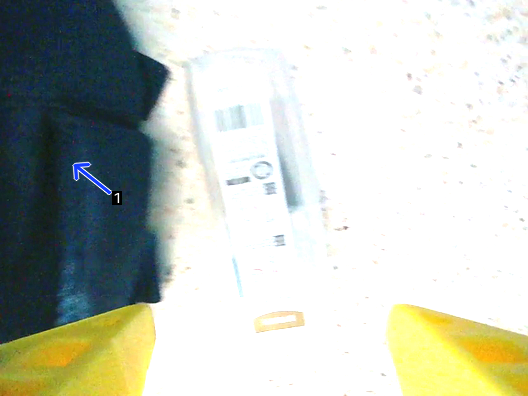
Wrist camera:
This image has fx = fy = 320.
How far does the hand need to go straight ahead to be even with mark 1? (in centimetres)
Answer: 4.3 centimetres.
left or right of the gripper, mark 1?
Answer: Left.
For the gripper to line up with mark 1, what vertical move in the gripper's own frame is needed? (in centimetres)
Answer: Up 3.2 centimetres.
